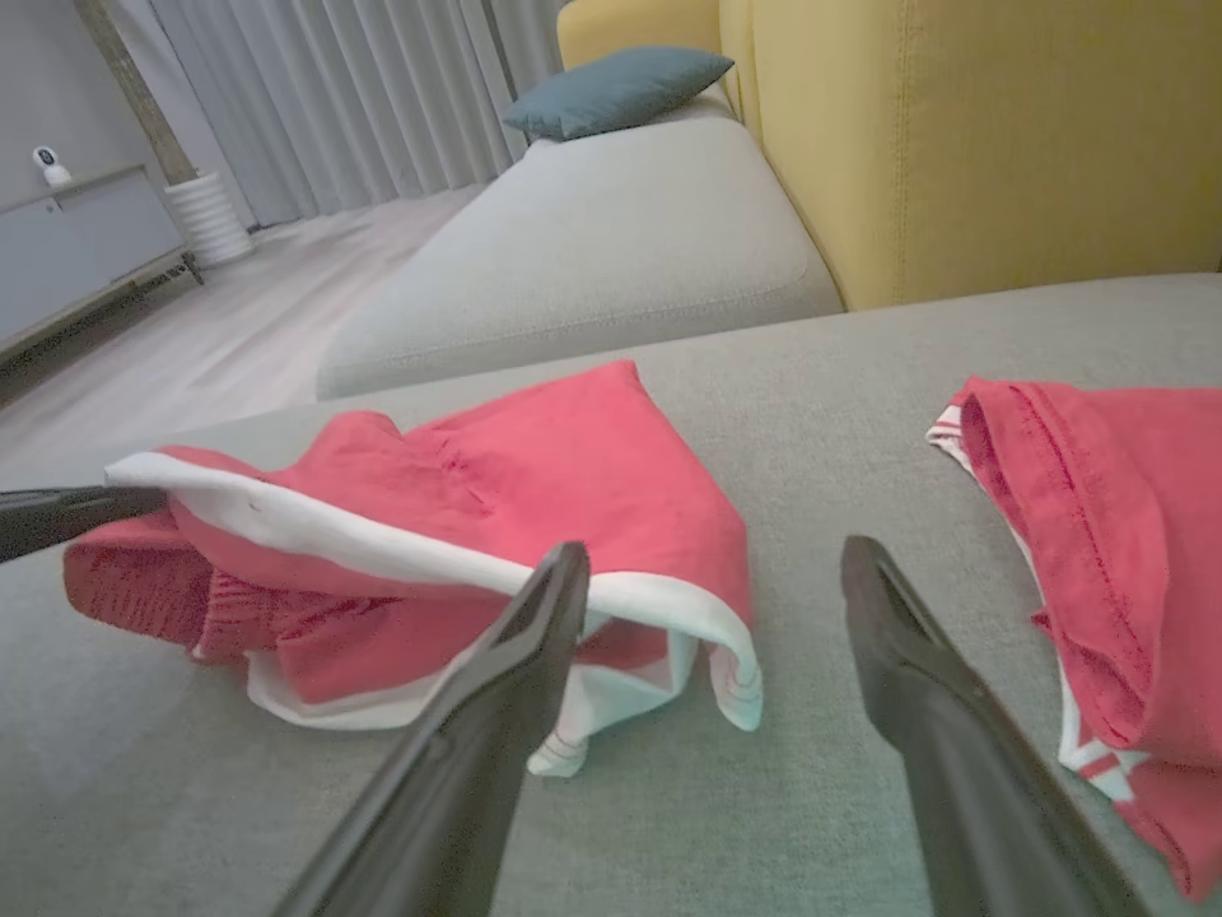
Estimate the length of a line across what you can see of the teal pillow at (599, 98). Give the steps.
True size ≈ 52.5 cm
Opposite edges: (521, 129), (715, 53)
Size in the image = √((715 − 521)² + (129 − 53)²) = 208 px
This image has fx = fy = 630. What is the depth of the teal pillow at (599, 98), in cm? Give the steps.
Depth = focal length × true size ÷ size in the image = 630 × 52.5 ÷ 208 = 159.0 cm
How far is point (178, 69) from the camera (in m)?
3.02
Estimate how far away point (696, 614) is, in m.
0.15
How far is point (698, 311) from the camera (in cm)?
59.6
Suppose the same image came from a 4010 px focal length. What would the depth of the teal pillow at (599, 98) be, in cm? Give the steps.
Depth = focal length × true size ÷ size in the image = 4010 × 52.5 ÷ 208 = 1012.1 cm
